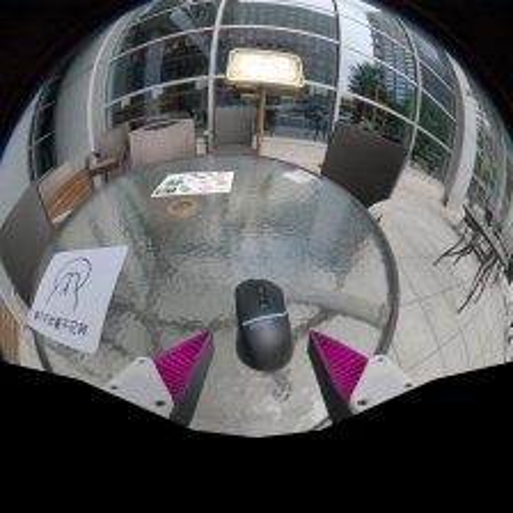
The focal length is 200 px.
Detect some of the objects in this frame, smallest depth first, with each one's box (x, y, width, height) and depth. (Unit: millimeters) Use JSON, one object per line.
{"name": "black computer mouse", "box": [236, 279, 57, 92], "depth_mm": 182}
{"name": "small white paper", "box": [151, 172, 83, 25], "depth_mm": 518}
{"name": "small white paper", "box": [282, 169, 32, 14], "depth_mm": 591}
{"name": "dark wicker chair", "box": [321, 124, 87, 96], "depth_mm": 916}
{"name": "dark wicker chair", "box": [128, 119, 69, 50], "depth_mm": 1148}
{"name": "dark wicker chair", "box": [85, 121, 46, 69], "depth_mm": 1847}
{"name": "dark wicker chair", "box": [211, 105, 45, 51], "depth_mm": 2148}

